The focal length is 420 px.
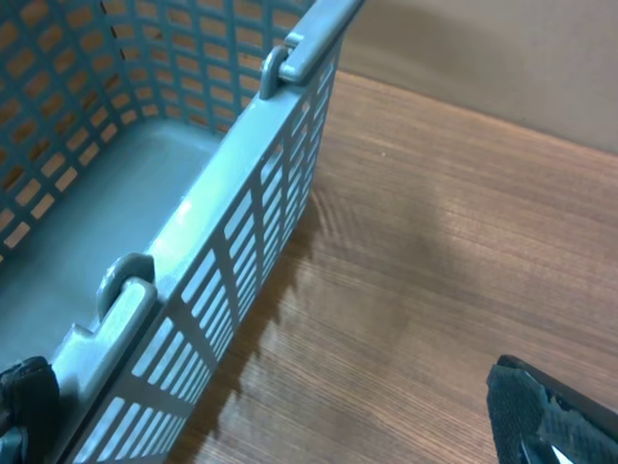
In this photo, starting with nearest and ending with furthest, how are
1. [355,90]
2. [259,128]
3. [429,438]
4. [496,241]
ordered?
[259,128], [429,438], [496,241], [355,90]

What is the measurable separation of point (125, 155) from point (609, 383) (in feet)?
1.702

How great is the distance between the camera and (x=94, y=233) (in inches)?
16.15

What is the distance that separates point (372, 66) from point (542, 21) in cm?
19.0

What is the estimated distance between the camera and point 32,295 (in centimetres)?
37.5

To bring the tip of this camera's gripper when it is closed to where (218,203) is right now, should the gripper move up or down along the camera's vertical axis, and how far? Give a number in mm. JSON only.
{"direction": "up", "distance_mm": 45}

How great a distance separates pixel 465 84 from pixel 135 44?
1.215 feet

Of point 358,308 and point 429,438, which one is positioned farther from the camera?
point 358,308

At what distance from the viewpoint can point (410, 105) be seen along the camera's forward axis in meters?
0.532

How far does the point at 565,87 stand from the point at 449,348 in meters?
0.306

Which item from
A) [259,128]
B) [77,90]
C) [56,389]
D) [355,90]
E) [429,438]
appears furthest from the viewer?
[355,90]

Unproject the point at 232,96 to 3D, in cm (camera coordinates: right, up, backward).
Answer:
(-7.5, 13.2, -40.2)

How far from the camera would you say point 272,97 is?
0.179 m

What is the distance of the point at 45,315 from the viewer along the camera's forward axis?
367 millimetres

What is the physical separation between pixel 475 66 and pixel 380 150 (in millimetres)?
139

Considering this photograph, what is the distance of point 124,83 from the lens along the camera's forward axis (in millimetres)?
432

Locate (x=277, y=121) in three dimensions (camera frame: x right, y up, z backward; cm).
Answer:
(-1.3, 4.5, -17.3)

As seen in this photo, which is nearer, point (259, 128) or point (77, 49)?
point (259, 128)

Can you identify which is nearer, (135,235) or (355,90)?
(135,235)

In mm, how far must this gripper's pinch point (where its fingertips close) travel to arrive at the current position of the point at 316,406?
288

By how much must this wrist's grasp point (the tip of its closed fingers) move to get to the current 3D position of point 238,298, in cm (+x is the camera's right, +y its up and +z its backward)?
(-4.1, -1.2, -19.5)

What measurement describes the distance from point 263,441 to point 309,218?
220mm

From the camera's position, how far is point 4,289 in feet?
1.229

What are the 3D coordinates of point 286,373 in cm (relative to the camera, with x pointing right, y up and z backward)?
(-2.1, -12.6, -37.1)

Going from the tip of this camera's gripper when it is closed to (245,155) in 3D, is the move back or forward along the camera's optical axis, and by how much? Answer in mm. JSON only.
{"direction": "forward", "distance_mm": 68}

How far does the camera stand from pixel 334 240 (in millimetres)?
438

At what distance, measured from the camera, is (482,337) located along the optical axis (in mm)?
391
